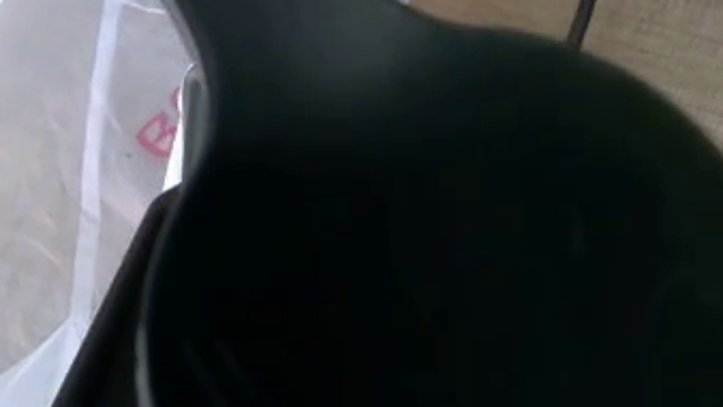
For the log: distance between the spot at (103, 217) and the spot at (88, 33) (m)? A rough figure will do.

0.08 m

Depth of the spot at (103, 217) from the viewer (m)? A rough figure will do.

0.26 m

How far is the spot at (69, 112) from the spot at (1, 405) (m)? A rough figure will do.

0.12 m

